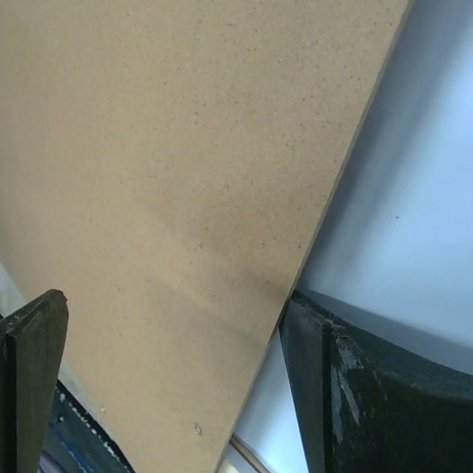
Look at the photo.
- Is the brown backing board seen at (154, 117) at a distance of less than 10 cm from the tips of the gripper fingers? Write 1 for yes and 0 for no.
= 1
